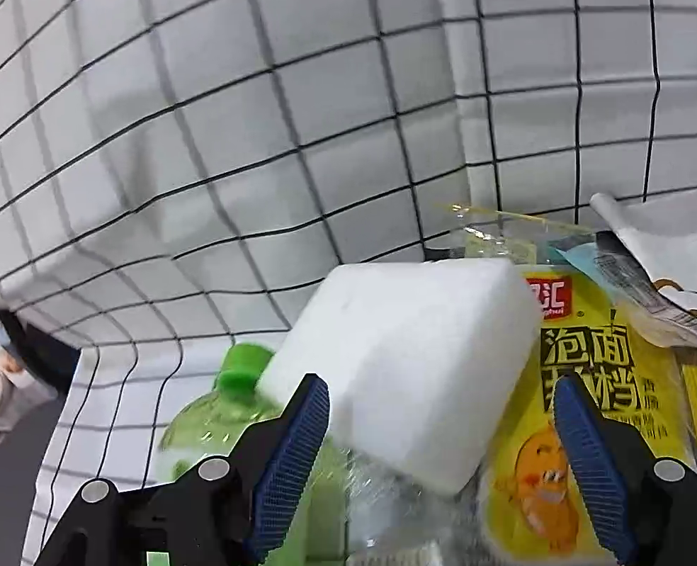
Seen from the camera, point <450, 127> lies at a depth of 7.8 inches.
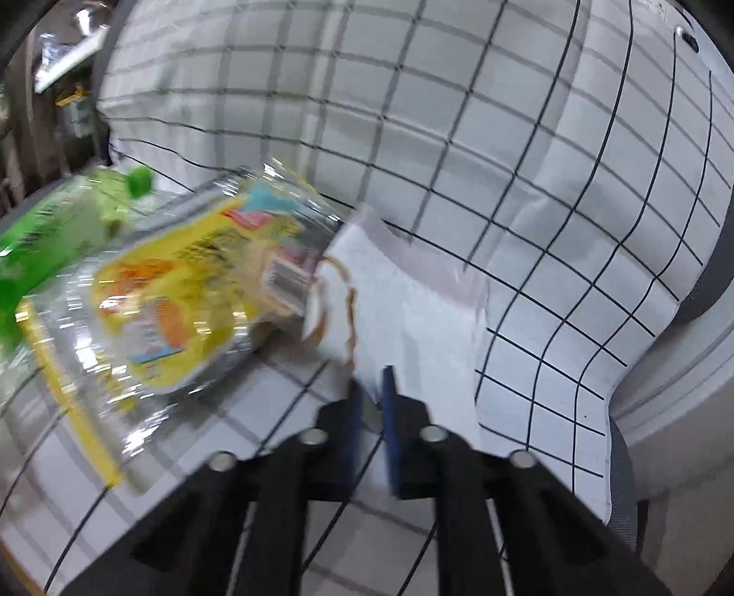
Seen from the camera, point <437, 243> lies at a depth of 8.4 inches.
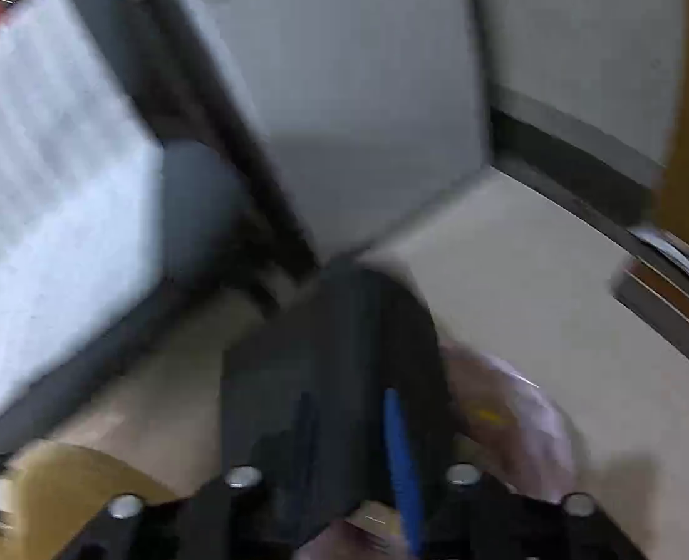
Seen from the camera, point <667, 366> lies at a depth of 19.5 inches.
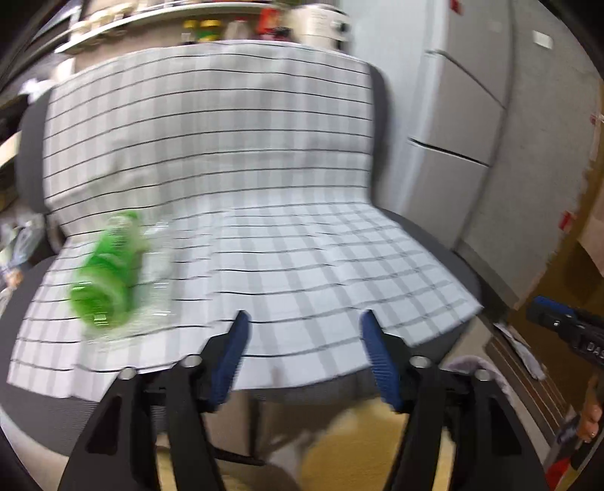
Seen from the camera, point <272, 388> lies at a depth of 6.7 inches.
